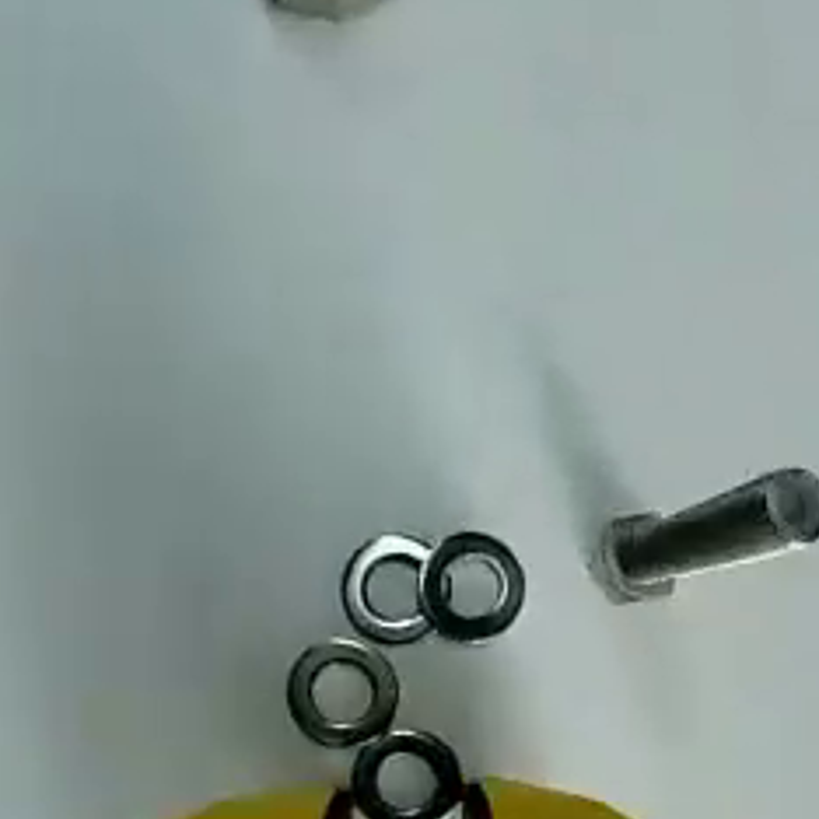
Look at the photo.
<question>Estimate the camera's range to the small metal washer at 320,656.
A: 0.189 m
B: 0.128 m
C: 0.278 m</question>
<answer>B</answer>
<question>width of the small metal washer at 320,656?</question>
<answer>0.019 m</answer>
